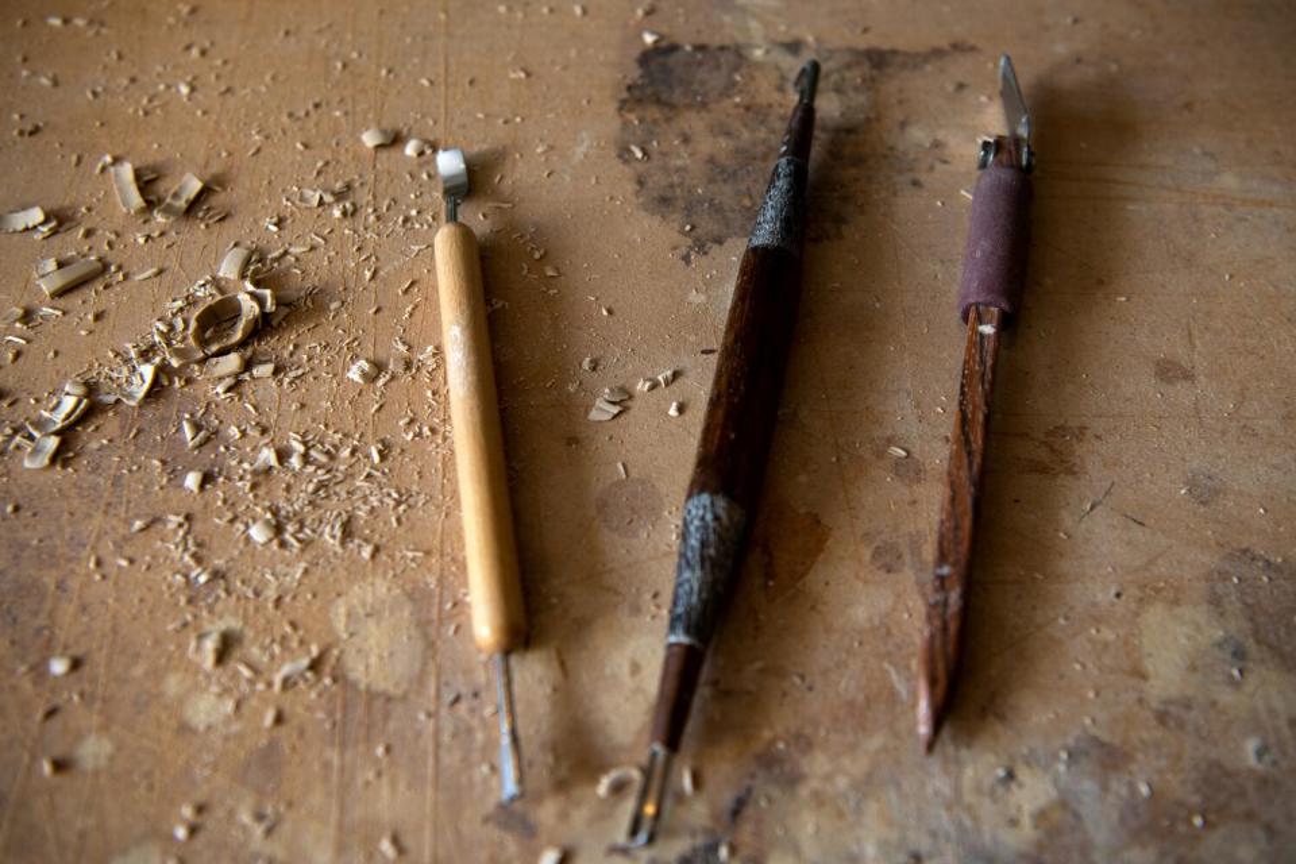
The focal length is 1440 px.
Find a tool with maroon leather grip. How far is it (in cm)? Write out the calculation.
Pixel: (978, 384)
Endpoints: (929, 751), (1010, 60)
Size in the image = sqrt((1010 - 929)^2 + (751 - 60)^2) = 696 px
Actual size: about 16.7 cm
Depth = focal length * actual size / size in the image = 1440 * 16.7 / 696 = 34.6 cm
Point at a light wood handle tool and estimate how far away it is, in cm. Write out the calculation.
Pixel: (482, 458)
Endpoints: (444, 150), (515, 798)
Size in the image = sqrt((515 - 444)^2 + (798 - 150)^2) = 652 px
Actual size: about 14.6 cm
Depth = focal length * actual size / size in the image = 1440 * 14.6 / 652 = 32.2 cm
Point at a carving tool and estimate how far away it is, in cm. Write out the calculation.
Pixel: (735, 443)
Endpoints: (643, 843), (816, 65)
Size in the image = sqrt((816 - 643)^2 + (843 - 65)^2) = 797 px
Actual size: about 18.0 cm
Depth = focal length * actual size / size in the image = 1440 * 18.0 / 797 = 32.5 cm
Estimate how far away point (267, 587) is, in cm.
31.4
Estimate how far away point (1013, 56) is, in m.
0.426
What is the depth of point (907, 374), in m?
0.351
